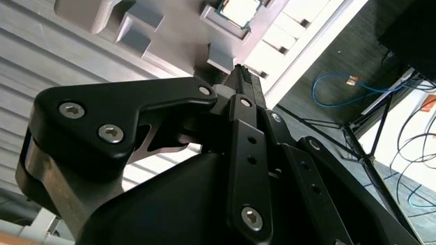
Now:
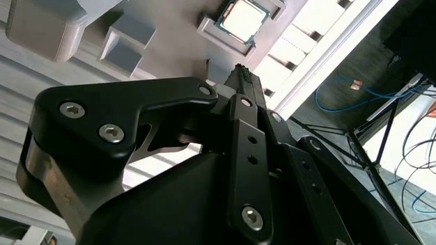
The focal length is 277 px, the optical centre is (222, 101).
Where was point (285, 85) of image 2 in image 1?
[278, 69]
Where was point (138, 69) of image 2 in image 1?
[147, 53]
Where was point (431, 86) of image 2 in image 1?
[424, 81]
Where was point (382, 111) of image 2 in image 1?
[376, 105]
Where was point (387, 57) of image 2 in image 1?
[382, 53]
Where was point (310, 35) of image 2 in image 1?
[299, 22]
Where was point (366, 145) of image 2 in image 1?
[361, 138]
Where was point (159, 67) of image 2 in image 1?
[166, 50]
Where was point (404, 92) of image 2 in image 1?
[397, 86]
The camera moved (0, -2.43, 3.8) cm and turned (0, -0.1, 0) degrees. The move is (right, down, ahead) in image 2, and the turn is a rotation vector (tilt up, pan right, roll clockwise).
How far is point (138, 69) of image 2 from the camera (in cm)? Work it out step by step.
Match in image 1: (147, 53)
Lens distortion: small
Without the rotation = (147, 53) rotated by (0, 0.1, 0) degrees = (148, 53)
Shift in y = 53 - 69 = -16 px
Pixels from centre = 53 - 101 = -48 px
Depth = (focal length * move down - pixels from centre * move ahead) / shift = (277 * (-2.43) - (-48) * 3.8) / (-16) = (-673.11 - (-182.4)) / (-16) = -490.71 / (-16) = 30.7 cm
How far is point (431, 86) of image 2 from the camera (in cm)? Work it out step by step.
Match in image 1: (424, 81)
Lens distortion: small
Without the rotation = (424, 81) rotated by (0, 0.1, 0) degrees = (425, 81)
Shift in x = 425 - 431 = -6 px, too small to triangulate
Depth ~ 110.8 cm
